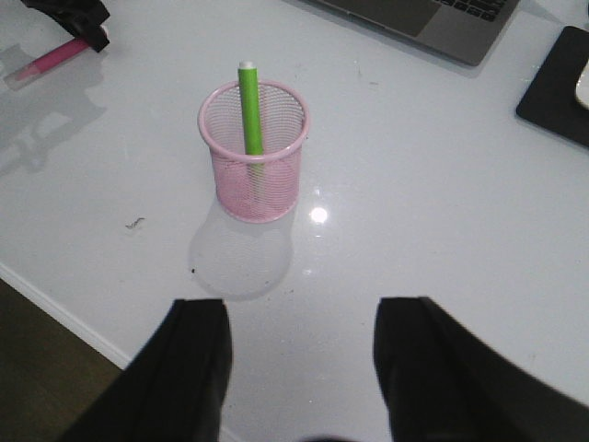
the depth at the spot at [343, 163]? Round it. ~18 in
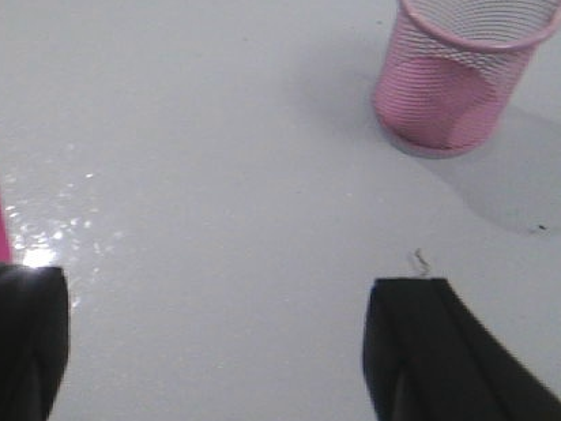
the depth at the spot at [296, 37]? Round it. ~19 in
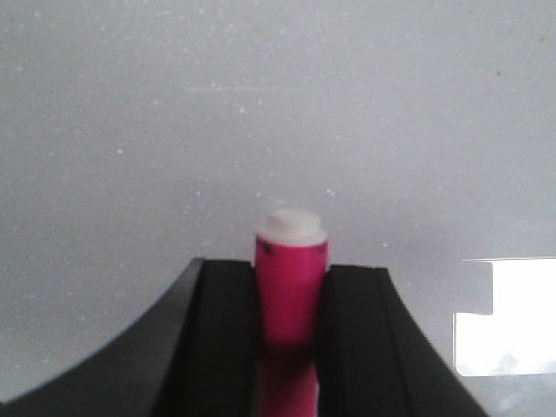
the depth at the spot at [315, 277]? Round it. ~4 in
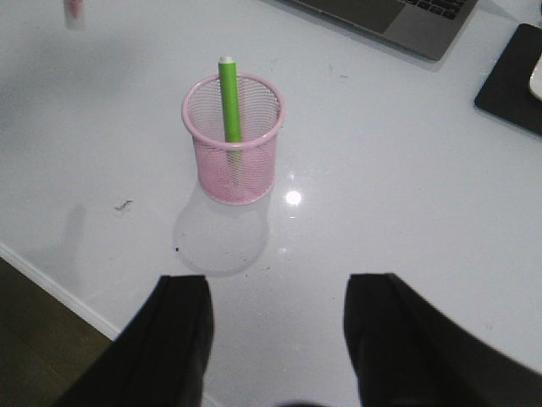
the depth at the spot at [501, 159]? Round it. ~18 in
